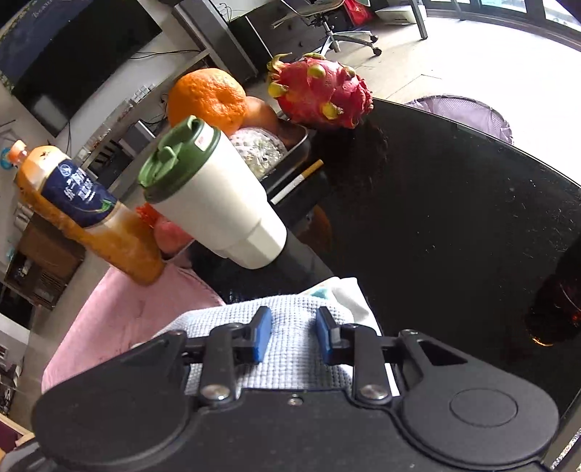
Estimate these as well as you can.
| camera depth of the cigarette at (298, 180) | 32.0 cm |
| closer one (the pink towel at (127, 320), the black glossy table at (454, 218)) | the black glossy table |
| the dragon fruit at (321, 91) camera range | 28.1 cm |
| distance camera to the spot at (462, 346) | 15.5 cm |
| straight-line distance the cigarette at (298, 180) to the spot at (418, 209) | 15.0 cm |
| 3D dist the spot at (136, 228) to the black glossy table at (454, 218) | 37.8 cm |
